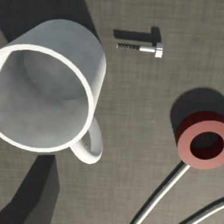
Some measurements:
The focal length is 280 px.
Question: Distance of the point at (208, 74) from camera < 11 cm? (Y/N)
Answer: N.

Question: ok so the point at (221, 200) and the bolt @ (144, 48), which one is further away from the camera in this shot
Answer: The point at (221, 200).

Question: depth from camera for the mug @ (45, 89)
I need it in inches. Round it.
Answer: ~10 in.

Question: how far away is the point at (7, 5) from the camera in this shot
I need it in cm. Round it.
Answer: ~23 cm.

